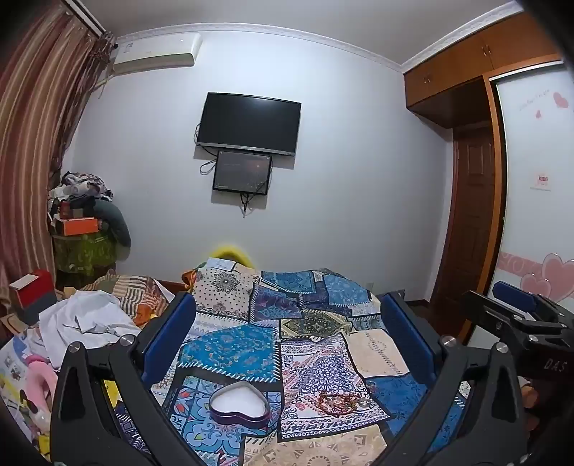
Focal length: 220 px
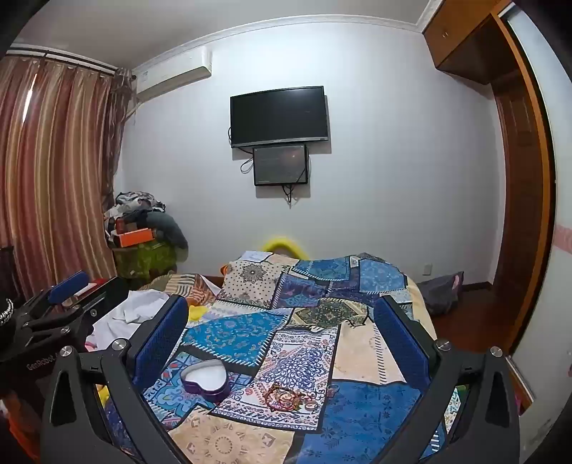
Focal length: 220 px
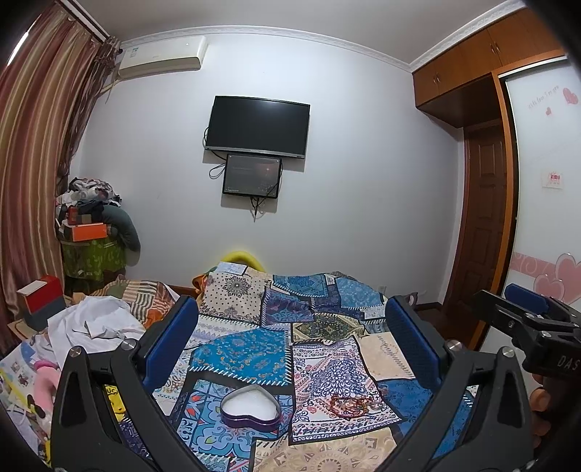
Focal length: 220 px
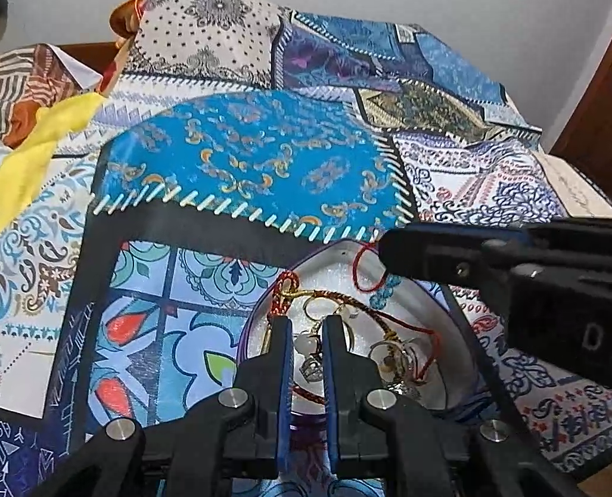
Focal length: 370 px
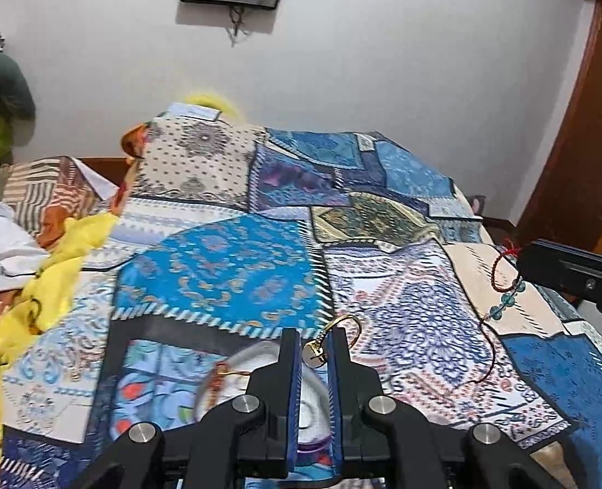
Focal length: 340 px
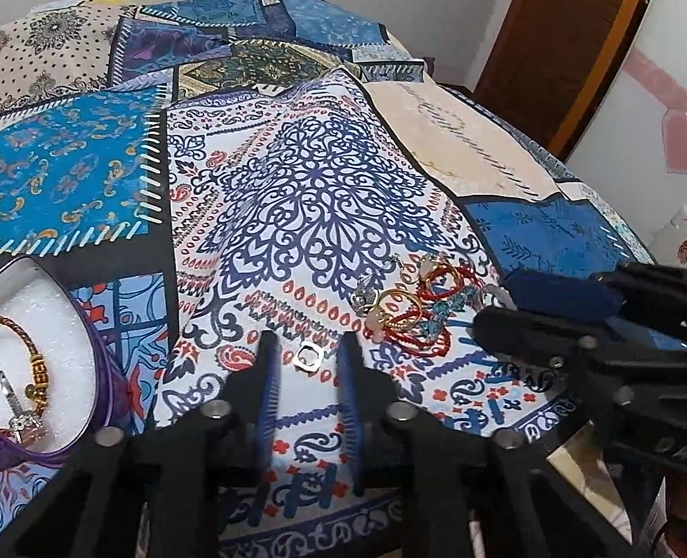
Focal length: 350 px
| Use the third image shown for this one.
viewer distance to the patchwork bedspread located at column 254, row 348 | 49 cm |
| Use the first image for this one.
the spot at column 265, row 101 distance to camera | 145 cm |
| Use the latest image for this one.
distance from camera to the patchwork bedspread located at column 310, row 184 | 16 cm |
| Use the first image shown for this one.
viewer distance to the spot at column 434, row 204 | 192 cm |
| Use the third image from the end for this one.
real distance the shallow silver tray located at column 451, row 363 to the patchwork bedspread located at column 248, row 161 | 18 cm |
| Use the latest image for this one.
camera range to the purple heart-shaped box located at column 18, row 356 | 10 cm |
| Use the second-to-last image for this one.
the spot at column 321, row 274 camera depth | 38 cm |
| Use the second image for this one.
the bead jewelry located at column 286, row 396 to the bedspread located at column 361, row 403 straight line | 13 cm |
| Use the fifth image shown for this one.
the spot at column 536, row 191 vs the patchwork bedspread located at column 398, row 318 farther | the spot at column 536, row 191 |
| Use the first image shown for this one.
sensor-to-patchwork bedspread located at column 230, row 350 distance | 45 cm |
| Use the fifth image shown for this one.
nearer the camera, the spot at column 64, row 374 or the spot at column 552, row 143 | the spot at column 64, row 374 |
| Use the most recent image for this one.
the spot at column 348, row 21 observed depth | 59 cm |
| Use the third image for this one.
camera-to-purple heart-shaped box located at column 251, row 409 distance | 28 cm |
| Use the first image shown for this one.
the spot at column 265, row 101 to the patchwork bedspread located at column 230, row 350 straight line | 160 cm |
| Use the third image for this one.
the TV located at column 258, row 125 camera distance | 147 cm |
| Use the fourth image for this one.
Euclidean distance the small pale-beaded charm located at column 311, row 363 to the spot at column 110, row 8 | 150 cm |
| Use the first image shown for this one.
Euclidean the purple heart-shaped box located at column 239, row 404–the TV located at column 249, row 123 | 161 cm |
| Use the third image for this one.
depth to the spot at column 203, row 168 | 153 cm |
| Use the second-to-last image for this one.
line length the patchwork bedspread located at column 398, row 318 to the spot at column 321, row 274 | 10 cm |
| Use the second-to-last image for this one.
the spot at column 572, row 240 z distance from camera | 154 cm |
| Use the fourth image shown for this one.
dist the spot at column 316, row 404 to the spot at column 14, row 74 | 94 cm |
